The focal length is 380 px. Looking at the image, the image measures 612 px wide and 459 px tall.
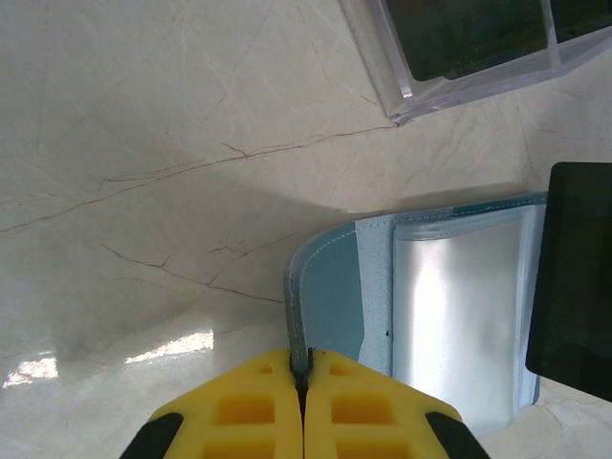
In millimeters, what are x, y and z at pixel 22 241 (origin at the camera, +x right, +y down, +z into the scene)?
(-68, 3, 91)

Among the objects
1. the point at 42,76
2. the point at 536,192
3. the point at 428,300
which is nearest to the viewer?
the point at 42,76

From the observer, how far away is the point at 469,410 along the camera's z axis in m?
0.151

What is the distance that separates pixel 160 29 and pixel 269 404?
9.1 cm

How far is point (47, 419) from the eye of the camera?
0.333 feet

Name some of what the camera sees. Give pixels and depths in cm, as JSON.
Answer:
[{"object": "pale marbled table", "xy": [144, 143], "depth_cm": 9.8}, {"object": "thin dark plastic card", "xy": [579, 277], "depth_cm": 13.5}, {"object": "small teal-blue folding card holder", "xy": [330, 288], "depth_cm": 12.2}]

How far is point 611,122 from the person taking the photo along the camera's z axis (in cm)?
17.5

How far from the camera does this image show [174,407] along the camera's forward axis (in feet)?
0.209

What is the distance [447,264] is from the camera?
0.437ft

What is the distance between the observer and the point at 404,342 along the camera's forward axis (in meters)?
0.138

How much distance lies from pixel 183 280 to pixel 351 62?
84 millimetres

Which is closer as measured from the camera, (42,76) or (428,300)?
(42,76)

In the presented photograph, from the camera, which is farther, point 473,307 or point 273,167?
point 473,307

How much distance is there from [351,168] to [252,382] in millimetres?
76

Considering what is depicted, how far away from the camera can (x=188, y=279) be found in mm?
110

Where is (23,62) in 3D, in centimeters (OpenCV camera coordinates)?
(-6.3, -3.8, 8.4)

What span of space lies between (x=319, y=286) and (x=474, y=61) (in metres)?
0.079

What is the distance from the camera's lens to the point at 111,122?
3.69 inches
